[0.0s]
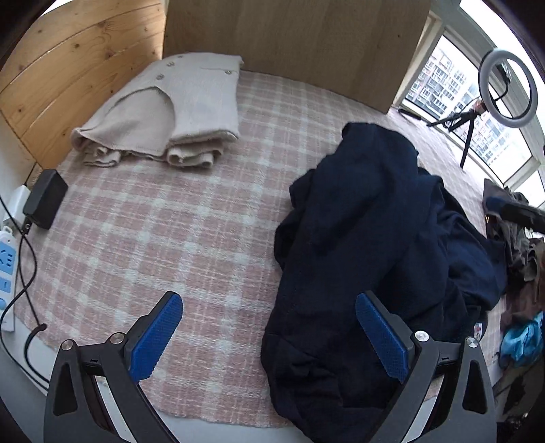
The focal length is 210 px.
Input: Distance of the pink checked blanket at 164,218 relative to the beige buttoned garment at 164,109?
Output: About 0.152 m
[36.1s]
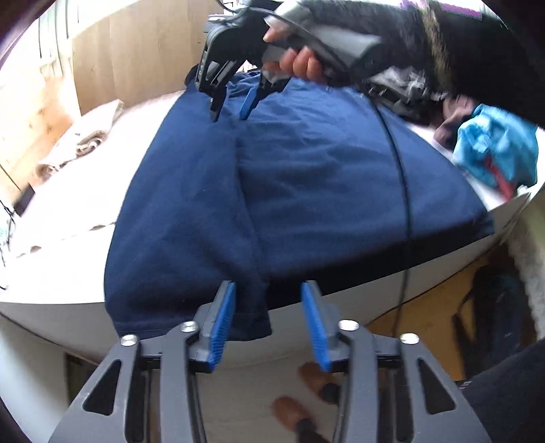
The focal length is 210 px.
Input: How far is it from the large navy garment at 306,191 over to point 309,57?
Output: About 0.130 m
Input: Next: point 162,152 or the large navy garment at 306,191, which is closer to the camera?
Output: The large navy garment at 306,191
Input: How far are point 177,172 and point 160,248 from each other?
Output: About 0.088 m
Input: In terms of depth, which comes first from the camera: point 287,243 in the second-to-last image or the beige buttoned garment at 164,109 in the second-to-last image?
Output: Point 287,243 in the second-to-last image
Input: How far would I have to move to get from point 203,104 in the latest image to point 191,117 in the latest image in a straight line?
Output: About 0.059 m
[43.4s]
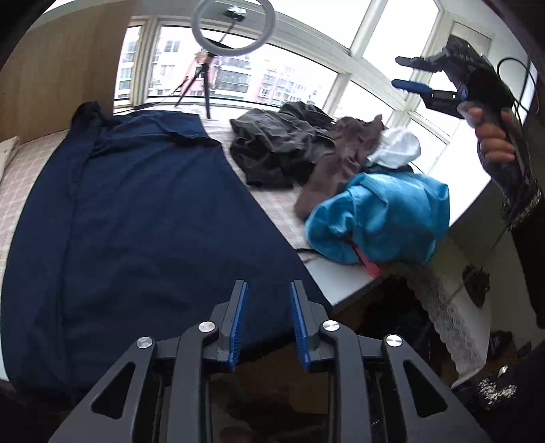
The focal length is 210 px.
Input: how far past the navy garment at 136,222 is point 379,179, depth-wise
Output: About 0.063 m
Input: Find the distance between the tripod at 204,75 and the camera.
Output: About 0.498 m
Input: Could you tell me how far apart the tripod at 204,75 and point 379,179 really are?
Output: About 0.587 m
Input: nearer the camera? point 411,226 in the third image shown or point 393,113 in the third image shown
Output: Point 411,226 in the third image shown
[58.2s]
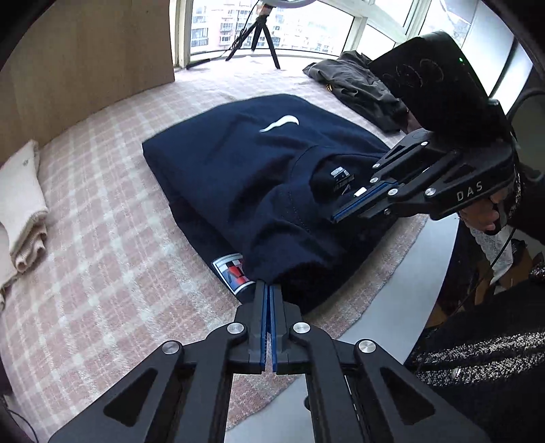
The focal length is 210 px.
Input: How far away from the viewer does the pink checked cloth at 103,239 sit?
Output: About 0.173 m
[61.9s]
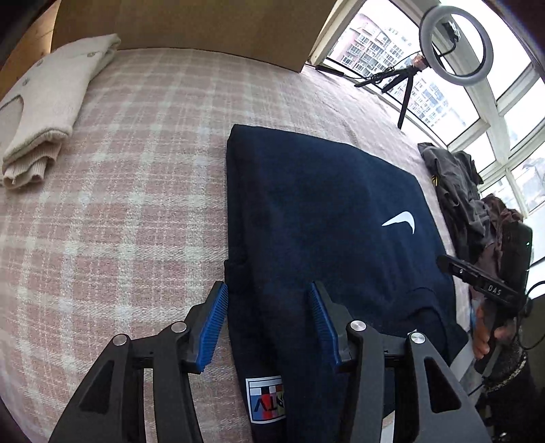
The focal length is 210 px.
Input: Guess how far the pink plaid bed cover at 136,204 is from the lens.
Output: About 0.142 m
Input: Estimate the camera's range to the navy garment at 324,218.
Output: About 0.167 m
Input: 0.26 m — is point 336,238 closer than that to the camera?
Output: Yep
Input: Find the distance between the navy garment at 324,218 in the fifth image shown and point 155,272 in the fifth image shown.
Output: About 0.135 m
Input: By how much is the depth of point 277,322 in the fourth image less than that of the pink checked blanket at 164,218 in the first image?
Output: 0.098 m
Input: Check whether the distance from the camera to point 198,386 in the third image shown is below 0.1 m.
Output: Yep
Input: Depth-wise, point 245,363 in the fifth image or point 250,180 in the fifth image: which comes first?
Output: Point 245,363 in the fifth image
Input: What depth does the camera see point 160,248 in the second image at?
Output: About 0.130 m
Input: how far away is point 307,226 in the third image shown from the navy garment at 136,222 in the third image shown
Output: About 0.236 m
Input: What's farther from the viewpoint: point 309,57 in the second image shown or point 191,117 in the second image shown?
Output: Point 191,117 in the second image shown
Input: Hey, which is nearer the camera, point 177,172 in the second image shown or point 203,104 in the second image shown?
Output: Point 177,172 in the second image shown
